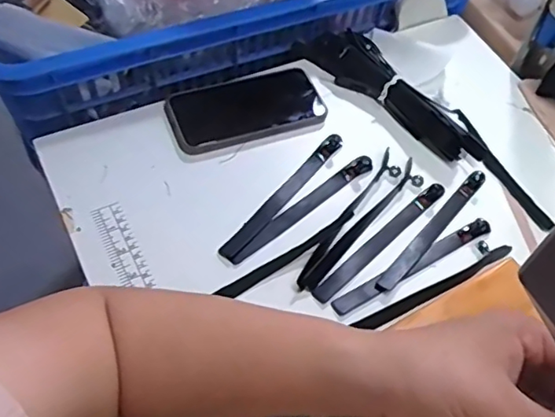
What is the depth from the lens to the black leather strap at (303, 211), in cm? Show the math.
Edge pixels: (231, 259), (371, 160)
True span across the view ≈ 16.4 cm
Apparent span = √((371 − 231)² + (259 − 160)²) = 171 px
Focal length ≈ 560 px
Distance from the camera = focal length × true span ÷ apparent span = 560 × 16.4 ÷ 171 = 53.7 cm
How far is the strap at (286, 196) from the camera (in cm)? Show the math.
Edge pixels: (340, 136), (223, 257)
True span across the view ≈ 16.2 cm
Apparent span = √((340 − 223)² + (257 − 136)²) = 168 px
Distance from the camera = focal length × true span ÷ apparent span = 560 × 16.2 ÷ 168 = 54.0 cm
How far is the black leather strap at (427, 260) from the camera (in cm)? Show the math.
Edge pixels: (334, 310), (488, 222)
True span across the view ≈ 16.5 cm
Apparent span = √((488 − 334)² + (310 − 222)²) = 177 px
Distance from the camera = focal length × true span ÷ apparent span = 560 × 16.5 ÷ 177 = 52.2 cm
